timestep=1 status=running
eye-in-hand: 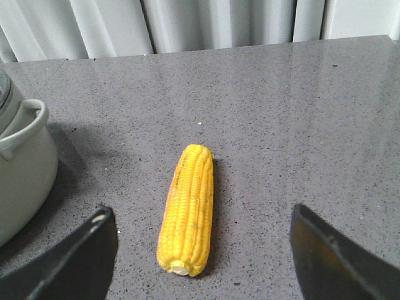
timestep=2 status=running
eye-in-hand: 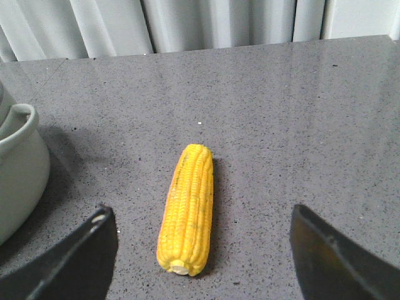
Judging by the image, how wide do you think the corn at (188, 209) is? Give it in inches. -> 1.9 in
